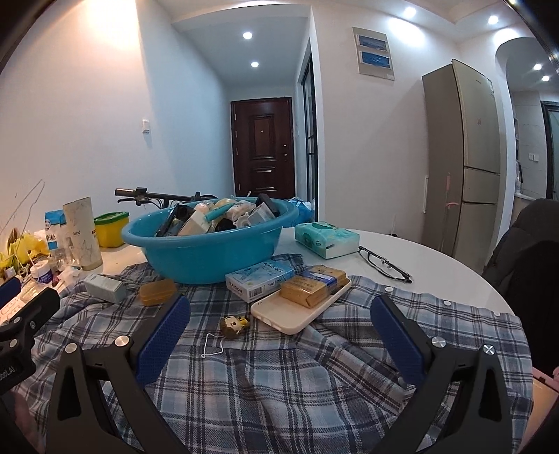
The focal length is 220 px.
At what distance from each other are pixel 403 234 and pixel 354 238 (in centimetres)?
157.9

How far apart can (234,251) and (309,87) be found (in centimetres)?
284.5

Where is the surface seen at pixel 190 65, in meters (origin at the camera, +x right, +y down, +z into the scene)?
(-0.969, -1.845, 1.676)

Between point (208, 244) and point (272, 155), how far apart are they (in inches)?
160.50

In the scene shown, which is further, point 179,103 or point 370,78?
point 179,103

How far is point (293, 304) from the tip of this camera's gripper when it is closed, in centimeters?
14.9

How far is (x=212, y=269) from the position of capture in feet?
0.995

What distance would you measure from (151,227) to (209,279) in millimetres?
226

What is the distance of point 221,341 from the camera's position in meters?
0.216

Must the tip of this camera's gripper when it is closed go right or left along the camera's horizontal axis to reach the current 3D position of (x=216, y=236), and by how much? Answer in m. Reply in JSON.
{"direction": "left", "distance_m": 0.076}

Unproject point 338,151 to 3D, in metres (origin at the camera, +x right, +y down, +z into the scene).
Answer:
(0.448, -0.605, 1.474)

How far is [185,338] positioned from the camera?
8.49 inches

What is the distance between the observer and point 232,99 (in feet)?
11.713

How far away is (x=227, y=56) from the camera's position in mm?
2131

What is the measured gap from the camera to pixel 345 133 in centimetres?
142.7

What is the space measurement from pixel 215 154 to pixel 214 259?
9.695ft

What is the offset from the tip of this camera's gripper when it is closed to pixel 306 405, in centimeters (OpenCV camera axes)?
(2.2, 10.6, 0.6)

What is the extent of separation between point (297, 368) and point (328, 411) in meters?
0.055

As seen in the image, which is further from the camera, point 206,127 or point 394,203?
point 206,127

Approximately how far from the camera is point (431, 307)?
9.18 inches

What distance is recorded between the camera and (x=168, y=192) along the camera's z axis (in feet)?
5.220

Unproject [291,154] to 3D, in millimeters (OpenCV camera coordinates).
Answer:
(265, -1534, 4018)

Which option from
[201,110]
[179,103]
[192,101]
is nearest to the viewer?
[179,103]

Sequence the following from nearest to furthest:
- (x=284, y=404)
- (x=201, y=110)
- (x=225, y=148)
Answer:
(x=284, y=404) < (x=201, y=110) < (x=225, y=148)

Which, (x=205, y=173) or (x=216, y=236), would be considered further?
(x=205, y=173)

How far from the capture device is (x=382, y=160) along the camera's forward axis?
148.1 centimetres

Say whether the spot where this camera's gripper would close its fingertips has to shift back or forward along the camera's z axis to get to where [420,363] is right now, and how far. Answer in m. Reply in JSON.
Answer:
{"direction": "back", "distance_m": 0.075}
